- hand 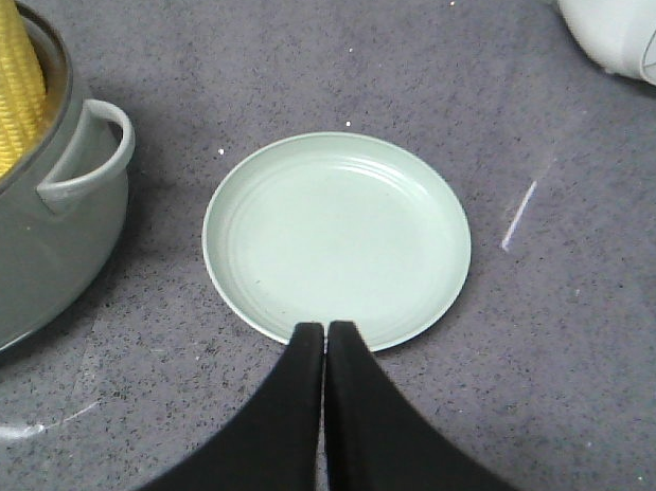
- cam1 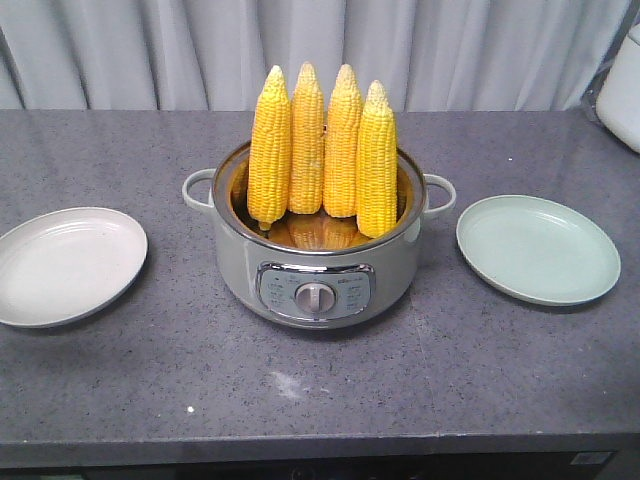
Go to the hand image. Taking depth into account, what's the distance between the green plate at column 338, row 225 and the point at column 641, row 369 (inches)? The real-world distance between the green plate at column 338, row 225 and the point at column 641, row 369 is approximately 9.3 inches.
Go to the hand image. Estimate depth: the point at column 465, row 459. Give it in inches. The distance between the lens and the point at column 465, row 459 is 2.7 inches.
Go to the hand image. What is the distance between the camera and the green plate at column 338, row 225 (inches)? From where the picture was taken, the green plate at column 338, row 225 is about 16.3 inches away.
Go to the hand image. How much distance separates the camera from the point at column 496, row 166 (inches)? Measured from the camera, the point at column 496, row 166 is 18.4 inches away.
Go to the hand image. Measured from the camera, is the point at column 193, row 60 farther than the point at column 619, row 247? yes
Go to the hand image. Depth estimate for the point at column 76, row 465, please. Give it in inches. The point at column 76, row 465 is at a depth of 12.7 inches.
